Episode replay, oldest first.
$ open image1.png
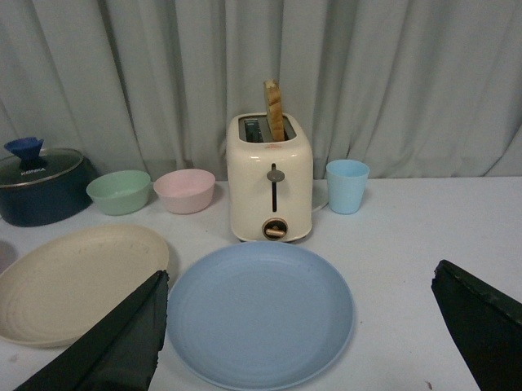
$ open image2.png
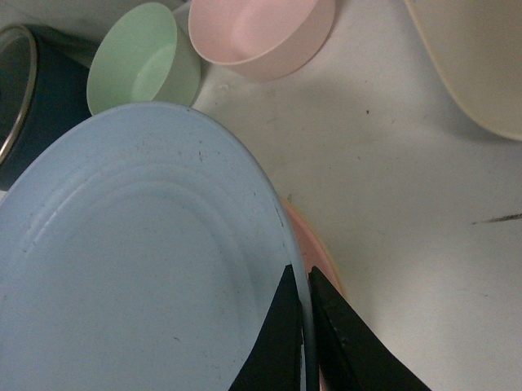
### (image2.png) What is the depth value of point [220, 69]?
29.3 cm

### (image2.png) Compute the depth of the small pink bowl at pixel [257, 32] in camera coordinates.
27.0 cm

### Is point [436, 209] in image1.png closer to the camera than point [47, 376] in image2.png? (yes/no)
no

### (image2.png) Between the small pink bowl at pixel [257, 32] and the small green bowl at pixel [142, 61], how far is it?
13.3 cm

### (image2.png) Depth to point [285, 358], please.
6.6 cm

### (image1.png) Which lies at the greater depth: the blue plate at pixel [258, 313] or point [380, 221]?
point [380, 221]

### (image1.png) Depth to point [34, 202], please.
56.9 cm

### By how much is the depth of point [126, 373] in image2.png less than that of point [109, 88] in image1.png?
46.6 cm

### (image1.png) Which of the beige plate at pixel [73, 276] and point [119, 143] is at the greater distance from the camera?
point [119, 143]

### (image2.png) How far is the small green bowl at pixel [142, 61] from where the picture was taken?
33.1 cm

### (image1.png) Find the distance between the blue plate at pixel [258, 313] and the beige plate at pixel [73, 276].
28.2 cm

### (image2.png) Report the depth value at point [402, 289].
18.0 cm

